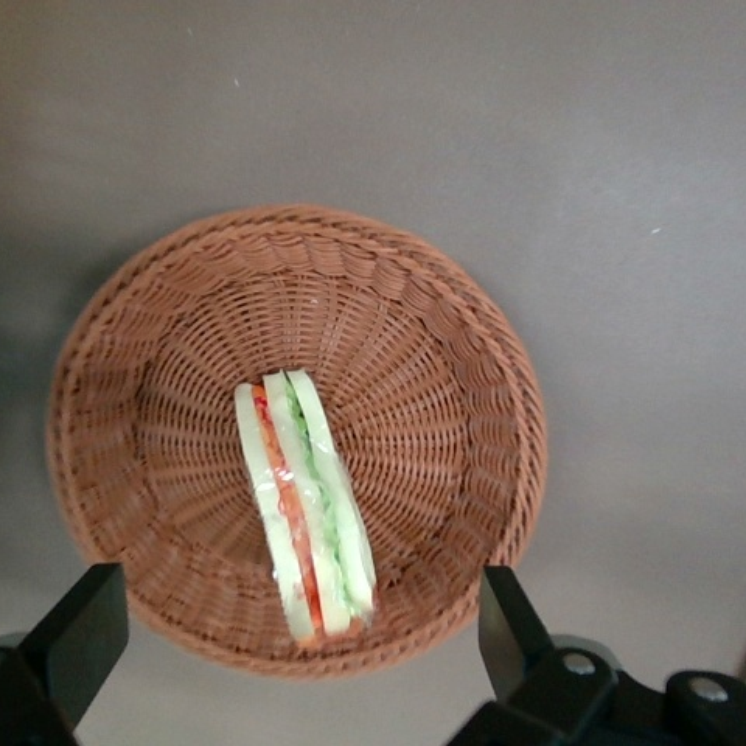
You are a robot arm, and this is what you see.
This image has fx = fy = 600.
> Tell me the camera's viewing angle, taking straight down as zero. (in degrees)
13
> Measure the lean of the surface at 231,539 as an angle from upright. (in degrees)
84
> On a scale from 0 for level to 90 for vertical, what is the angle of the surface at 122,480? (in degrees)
59
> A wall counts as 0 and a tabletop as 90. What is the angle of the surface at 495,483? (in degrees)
28
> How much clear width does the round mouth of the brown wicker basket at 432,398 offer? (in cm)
27.2
